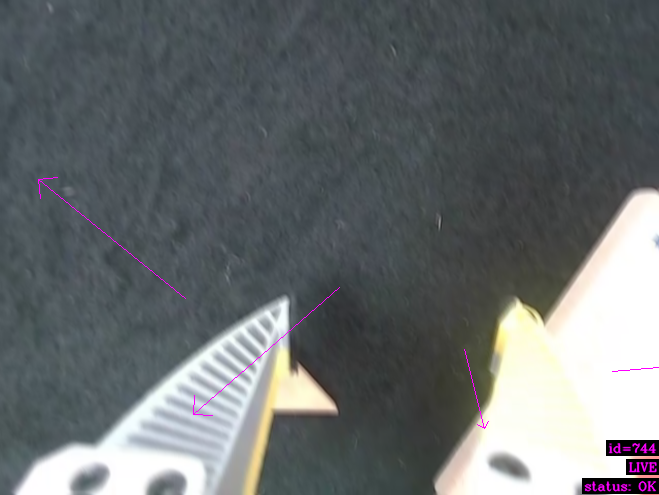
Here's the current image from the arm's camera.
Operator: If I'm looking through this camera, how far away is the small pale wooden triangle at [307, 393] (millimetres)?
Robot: approximately 145 millimeters
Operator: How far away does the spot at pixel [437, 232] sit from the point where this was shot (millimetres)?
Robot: approximately 151 millimeters
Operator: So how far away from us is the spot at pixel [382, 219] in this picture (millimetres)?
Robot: approximately 148 millimeters
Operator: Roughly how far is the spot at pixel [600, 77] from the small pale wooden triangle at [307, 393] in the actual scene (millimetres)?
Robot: approximately 139 millimeters
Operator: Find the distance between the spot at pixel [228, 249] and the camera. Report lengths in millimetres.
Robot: approximately 144 millimeters
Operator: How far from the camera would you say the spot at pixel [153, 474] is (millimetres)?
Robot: approximately 71 millimeters
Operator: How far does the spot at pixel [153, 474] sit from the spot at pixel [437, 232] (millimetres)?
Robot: approximately 108 millimeters
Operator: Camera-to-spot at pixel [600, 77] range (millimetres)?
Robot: approximately 154 millimeters
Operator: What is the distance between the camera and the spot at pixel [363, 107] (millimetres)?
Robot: approximately 146 millimeters
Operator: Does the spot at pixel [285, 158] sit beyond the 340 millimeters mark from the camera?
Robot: no
